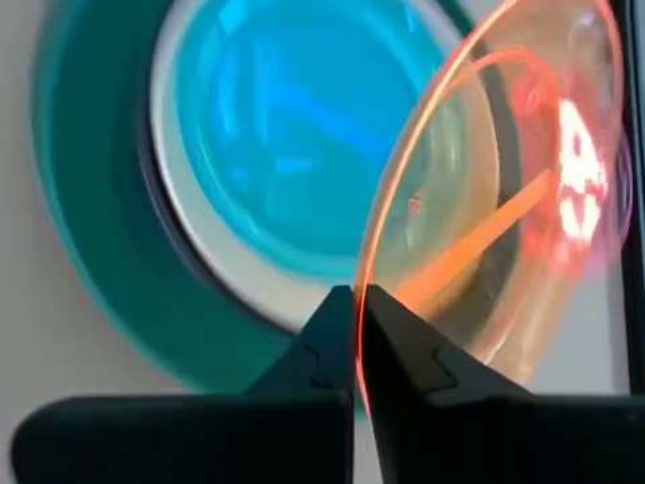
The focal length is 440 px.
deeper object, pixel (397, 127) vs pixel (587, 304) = Pixel (587, 304)
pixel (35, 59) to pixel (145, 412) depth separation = 5.8 inches
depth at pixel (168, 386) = 7.6 inches
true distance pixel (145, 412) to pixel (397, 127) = 8.7 inches
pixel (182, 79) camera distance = 7.3 inches
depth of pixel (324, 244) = 8.3 inches
